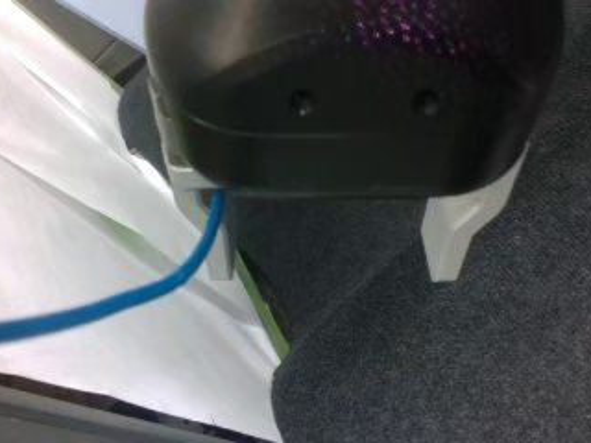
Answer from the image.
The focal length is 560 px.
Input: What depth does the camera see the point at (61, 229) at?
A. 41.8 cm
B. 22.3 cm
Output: A
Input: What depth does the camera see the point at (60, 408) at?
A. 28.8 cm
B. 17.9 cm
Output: A
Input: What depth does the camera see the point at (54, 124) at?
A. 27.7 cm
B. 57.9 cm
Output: B
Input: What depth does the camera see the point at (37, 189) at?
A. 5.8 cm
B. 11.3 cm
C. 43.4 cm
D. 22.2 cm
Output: C
